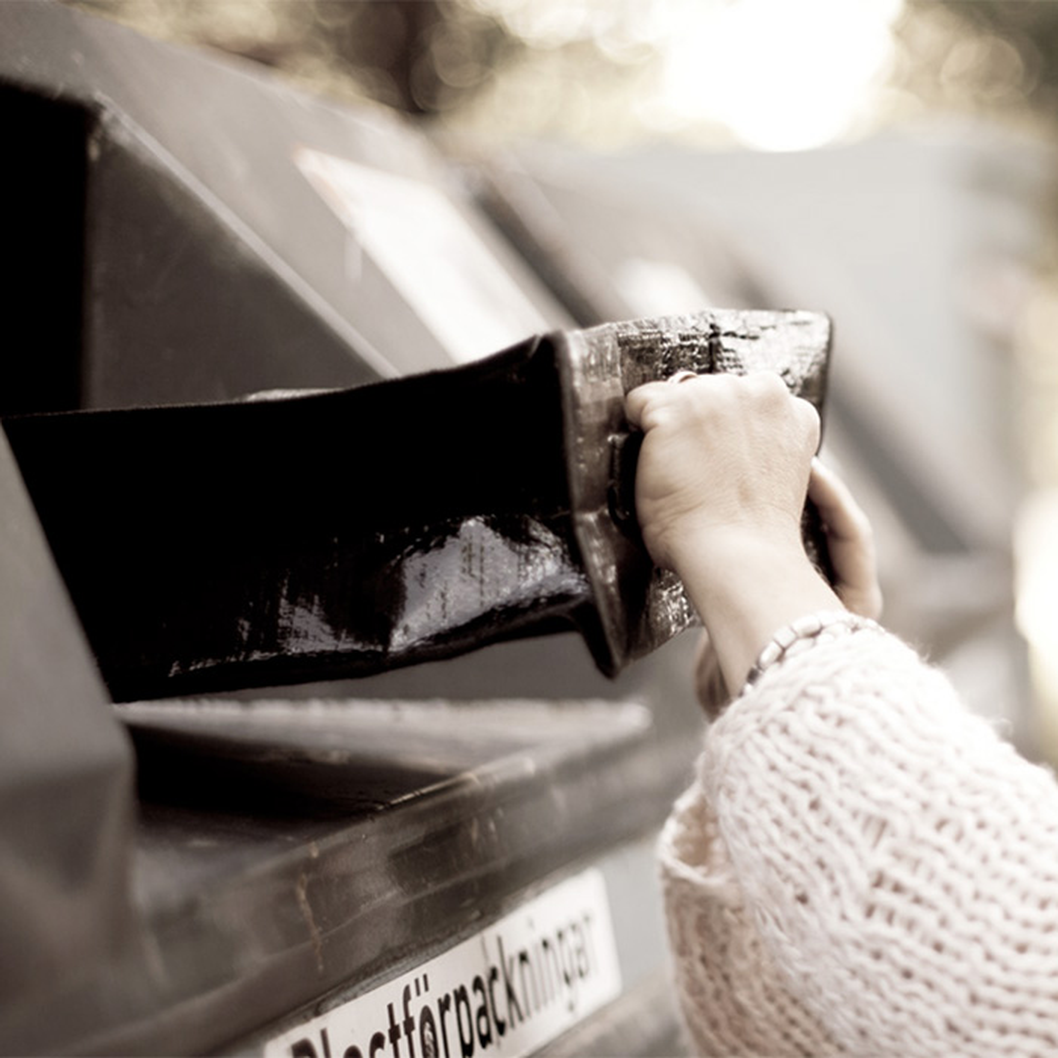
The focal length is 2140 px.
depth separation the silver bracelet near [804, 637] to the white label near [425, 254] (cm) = 57.4
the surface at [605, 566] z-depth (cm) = 90.8
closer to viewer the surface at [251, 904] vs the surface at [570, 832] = surface at [251, 904]
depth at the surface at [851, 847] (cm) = 88.9
